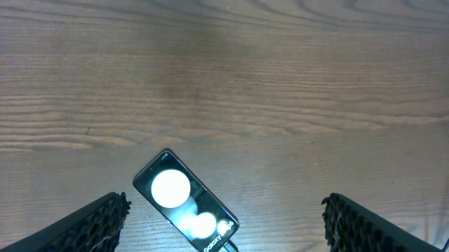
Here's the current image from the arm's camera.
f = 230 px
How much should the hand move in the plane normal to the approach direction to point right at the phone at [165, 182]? left: 3.5 inches, then down: 5.9 inches
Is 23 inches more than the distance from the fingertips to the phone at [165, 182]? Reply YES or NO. YES
